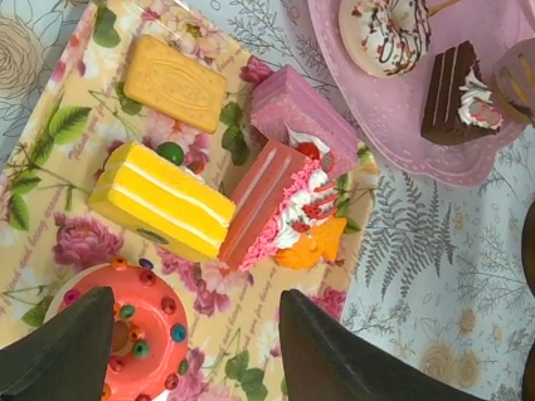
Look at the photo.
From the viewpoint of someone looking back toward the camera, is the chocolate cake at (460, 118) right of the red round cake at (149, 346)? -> no
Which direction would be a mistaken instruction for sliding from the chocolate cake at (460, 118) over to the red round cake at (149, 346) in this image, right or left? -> right
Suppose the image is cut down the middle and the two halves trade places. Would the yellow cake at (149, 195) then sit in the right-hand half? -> yes
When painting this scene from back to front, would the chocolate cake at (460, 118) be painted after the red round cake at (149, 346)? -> no
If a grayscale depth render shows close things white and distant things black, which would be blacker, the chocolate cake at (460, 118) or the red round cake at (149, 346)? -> the chocolate cake
